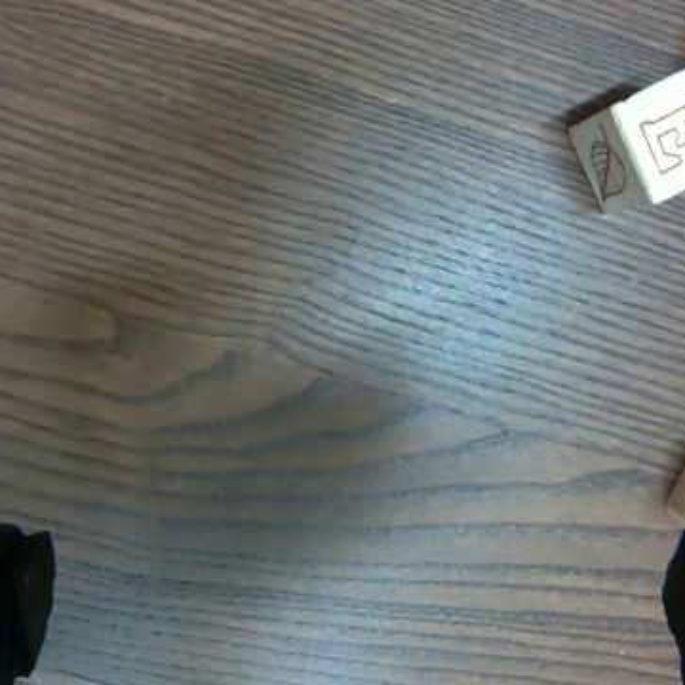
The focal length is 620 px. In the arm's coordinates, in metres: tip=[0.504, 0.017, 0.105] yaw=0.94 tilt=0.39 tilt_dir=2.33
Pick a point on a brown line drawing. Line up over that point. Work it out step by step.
Brown line drawing: at (606, 160)
Spot straight below the gripper: (307, 423)
Error right in the image ≈ 0.089 m
Error up in the image ≈ 0.083 m
Image right, in the arm's axes = (cos(yaw), sin(yaw)) = (cos(0.94), sin(0.94)) = (0.590, 0.808)
Image up, in the arm's axes = (-sin(yaw), cos(yaw)) = (-0.808, 0.590)
Move = error right × image right + error up × image up = 0.089 × (0.590, 0.808) + 0.083 × (-0.808, 0.590) = (-0.015, 0.121) m
New position = tip + move = (0.504, 0.017) + (-0.015, 0.121) = (0.489, 0.138) m
Length of the move = √((-0.015)² + 0.121²) = 0.122 m
Already lined up (within 0.02 m)? 0.122 ≥ 0.02, so no
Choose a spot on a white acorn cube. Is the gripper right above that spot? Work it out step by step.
White acorn cube: at (657, 143)
Spot straight below the gripper: (307, 423)
Error right in the image ≈ 0.096 m
Error up in the image ≈ 0.085 m
Image right, in the arm's axes = (cos(yaw), sin(yaw)) = (cos(0.94), sin(0.94)) = (0.590, 0.808)
Image up, in the arm's axes = (-sin(yaw), cos(yaw)) = (-0.808, 0.590)
Move = error right × image right + error up × image up = 0.096 × (0.590, 0.808) + 0.085 × (-0.808, 0.590) = (-0.012, 0.128) m
New position = tip + move = (0.504, 0.017) + (-0.012, 0.128) = (0.492, 0.145) m
Length of the move = √((-0.012)² + 0.128²) = 0.129 m
Lined up (within 0.02 m)? 0.129 ≥ 0.02, so no
